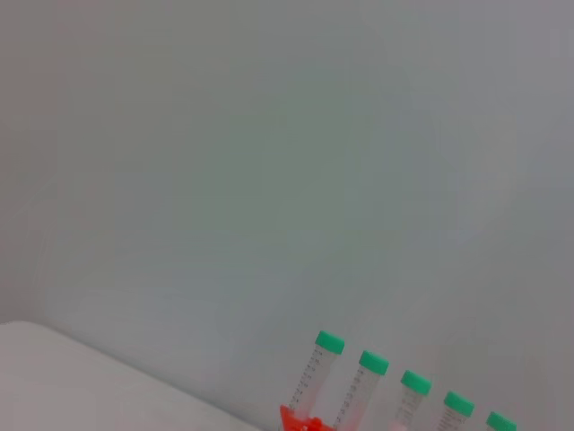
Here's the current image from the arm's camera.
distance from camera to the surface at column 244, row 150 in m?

about 0.483 metres

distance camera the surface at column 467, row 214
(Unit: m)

about 0.489 metres

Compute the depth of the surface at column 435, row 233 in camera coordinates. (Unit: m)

about 0.492 metres

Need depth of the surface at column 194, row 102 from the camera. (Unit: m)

about 0.479 metres

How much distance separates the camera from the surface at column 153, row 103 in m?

about 0.480 metres

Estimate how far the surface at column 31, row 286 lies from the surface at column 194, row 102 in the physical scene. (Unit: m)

about 0.218 metres

